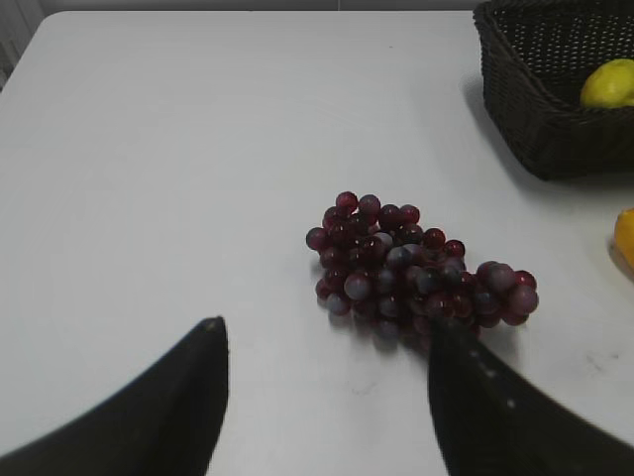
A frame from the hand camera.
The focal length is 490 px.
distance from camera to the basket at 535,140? approx. 44 centimeters
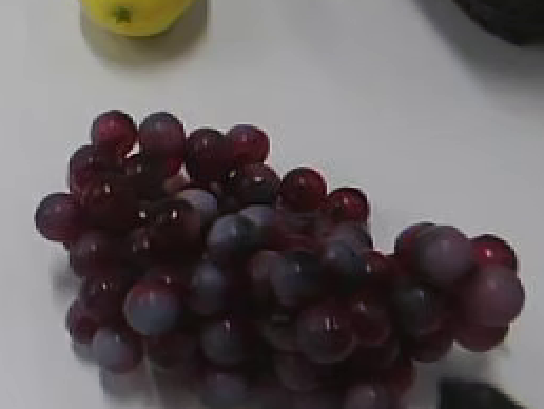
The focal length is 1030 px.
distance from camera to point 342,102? approx. 47 centimeters
